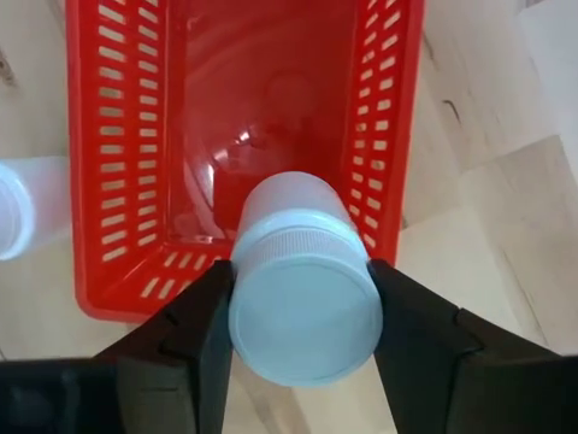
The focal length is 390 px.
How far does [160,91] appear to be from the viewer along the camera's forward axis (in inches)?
6.95

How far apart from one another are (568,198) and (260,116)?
14.5 cm

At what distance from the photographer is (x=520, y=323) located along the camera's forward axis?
0.193 metres

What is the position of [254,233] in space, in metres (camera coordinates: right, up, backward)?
(-0.010, -0.004, -0.110)

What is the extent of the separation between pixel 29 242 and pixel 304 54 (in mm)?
140

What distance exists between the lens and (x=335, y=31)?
0.568 ft

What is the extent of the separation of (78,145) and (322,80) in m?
0.105

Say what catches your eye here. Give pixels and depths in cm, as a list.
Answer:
- basket [99, 157]: 14.1 cm
- held bottle [306, 283]: 9.1 cm

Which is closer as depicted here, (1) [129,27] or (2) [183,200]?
(1) [129,27]

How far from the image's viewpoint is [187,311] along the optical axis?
2.92 inches

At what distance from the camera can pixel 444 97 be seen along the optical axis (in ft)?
0.580

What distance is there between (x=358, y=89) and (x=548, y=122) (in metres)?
0.085

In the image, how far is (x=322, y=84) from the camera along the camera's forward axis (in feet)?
0.584

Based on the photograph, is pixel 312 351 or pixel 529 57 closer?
pixel 312 351

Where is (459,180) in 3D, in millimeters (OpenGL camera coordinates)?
(78, 17, -183)

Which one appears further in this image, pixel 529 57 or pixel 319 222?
pixel 529 57

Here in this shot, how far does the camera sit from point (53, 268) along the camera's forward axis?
0.202 m

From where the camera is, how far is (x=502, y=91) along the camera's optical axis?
0.574ft
